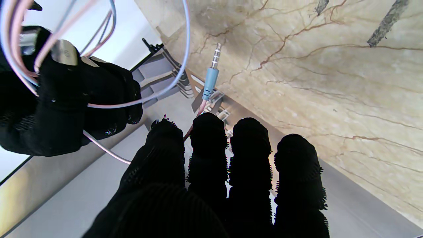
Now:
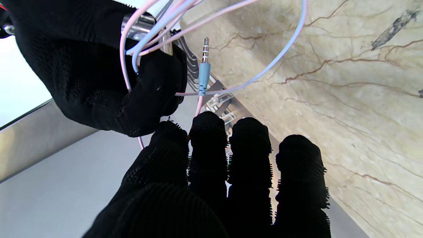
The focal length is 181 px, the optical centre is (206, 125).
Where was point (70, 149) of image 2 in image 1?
[80, 177]
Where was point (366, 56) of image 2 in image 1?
[315, 22]
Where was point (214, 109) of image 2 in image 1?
[209, 110]
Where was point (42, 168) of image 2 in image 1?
[57, 201]
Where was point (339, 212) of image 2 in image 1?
[345, 182]
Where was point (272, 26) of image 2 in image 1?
[234, 18]
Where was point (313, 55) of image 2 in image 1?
[274, 34]
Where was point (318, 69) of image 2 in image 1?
[282, 46]
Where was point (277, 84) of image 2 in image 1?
[255, 71]
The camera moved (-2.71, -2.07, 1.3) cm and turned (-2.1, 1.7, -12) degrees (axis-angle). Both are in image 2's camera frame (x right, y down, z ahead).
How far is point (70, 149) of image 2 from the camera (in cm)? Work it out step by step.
Same point in image 1: (80, 177)
Lens distortion: small
With the camera's turn undone = (80, 177) rotated by (2.1, -1.7, 12) degrees = (65, 143)
Shift in y = 143 − 149 = -6 px, too small to triangulate
Depth by eye ≈ 69.6 cm
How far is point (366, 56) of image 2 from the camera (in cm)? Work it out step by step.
Same point in image 1: (315, 22)
Lens distortion: small
With the camera's turn undone = (315, 22) rotated by (2.1, -1.7, 12) degrees = (329, 40)
Shift in x = 329 − 366 = -37 px
Pixels from centre = 329 − 206 = 123 px
Depth = (focal length × move right − pixels from centre × move ahead) ÷ shift = (181 × (-2.71) − 123 × 1.3) ÷ (-37) = (-490.51 − 159.9) ÷ (-37) = -650.41 ÷ (-37) = 17.6 cm
